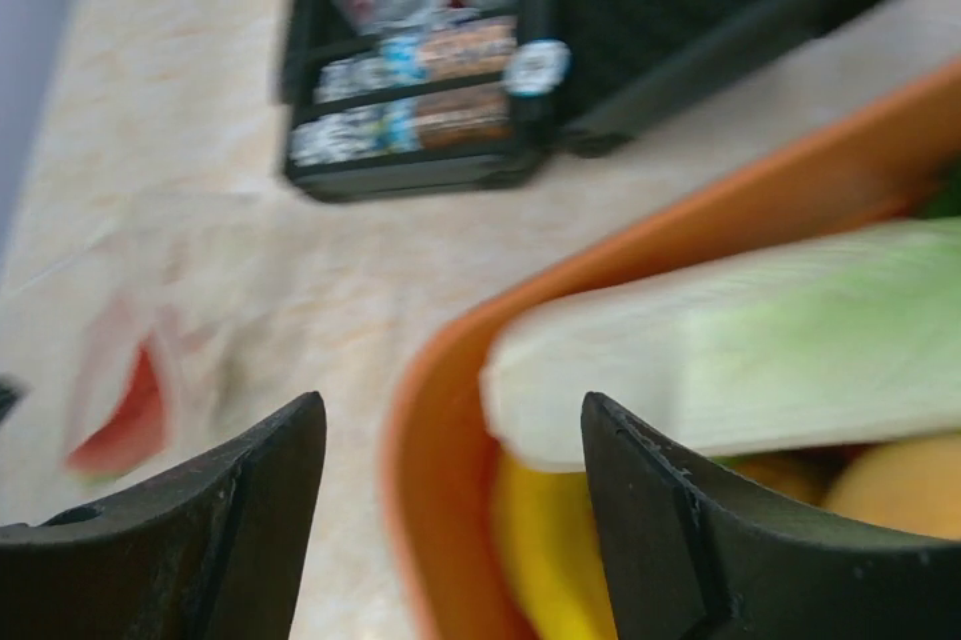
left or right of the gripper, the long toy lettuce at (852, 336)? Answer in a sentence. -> The long toy lettuce lies to the gripper's right.
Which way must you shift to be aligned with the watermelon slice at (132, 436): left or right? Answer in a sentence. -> Measured against the claw, the watermelon slice at (132, 436) lies left.
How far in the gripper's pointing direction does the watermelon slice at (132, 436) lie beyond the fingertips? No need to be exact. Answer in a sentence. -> Depth-wise, along the approach, the watermelon slice at (132, 436) lies in front of the fingers by 6 inches.
